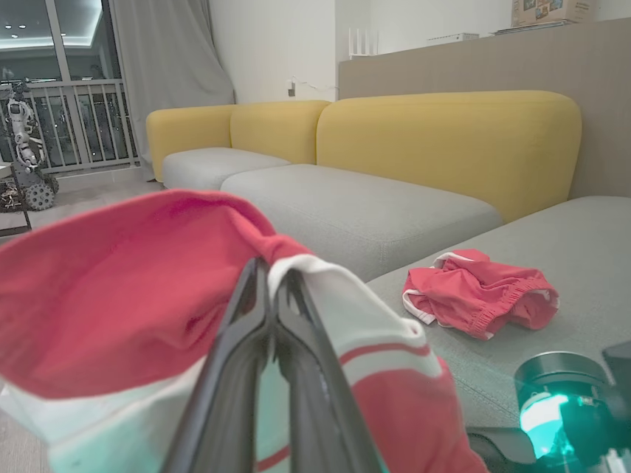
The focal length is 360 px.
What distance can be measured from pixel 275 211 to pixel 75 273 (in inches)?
49.60

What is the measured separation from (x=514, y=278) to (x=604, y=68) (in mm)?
1035

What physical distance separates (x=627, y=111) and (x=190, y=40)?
3517 millimetres

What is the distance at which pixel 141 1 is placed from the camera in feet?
10.311

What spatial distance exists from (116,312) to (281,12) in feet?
10.203

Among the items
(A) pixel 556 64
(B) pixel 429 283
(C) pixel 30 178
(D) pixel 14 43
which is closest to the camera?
(B) pixel 429 283

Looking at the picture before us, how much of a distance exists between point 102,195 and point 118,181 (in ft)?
1.758

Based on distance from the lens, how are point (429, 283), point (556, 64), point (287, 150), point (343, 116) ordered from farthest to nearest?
point (287, 150), point (343, 116), point (556, 64), point (429, 283)

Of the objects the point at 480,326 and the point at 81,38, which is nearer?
the point at 480,326

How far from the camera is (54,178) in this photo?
3013 mm

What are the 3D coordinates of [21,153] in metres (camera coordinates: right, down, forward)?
(-2.347, -0.665, 2.601)

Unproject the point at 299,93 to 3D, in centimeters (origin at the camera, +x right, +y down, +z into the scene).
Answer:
(-12.9, -109.6, 271.5)

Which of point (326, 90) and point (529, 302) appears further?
point (326, 90)

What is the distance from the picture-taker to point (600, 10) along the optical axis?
1413 mm

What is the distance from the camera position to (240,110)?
2.888 meters

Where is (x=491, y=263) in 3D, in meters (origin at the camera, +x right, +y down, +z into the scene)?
(0.257, 0.038, 0.557)

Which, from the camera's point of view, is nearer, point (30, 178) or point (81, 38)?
point (30, 178)

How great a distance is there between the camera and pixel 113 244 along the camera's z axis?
4.61 inches

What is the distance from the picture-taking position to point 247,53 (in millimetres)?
3211

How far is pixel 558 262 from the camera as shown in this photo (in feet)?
2.410

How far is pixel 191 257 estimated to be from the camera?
0.120 metres

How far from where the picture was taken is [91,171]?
3.512 meters

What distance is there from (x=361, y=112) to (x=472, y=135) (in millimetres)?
636
